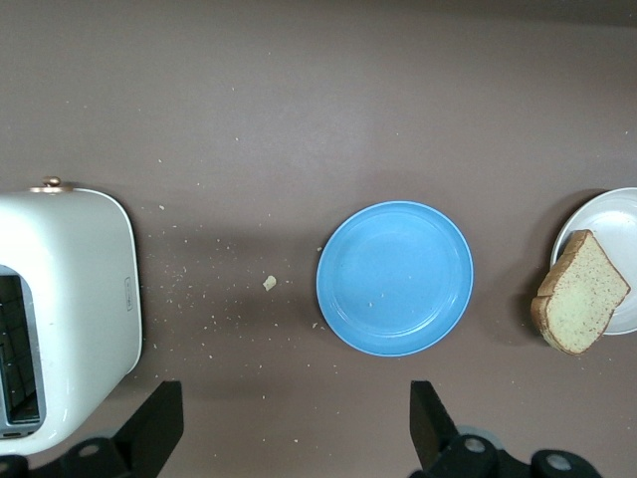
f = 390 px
In which lateral direction, left or right, does the toaster sit relative to the gripper?
Left.
Say whether I should move up or down, in my camera's view, to point at the toaster.
Should be up.
How far sideways must you move the gripper to be aligned with the plate at (394, 274)?
10.2 cm right, more or less.
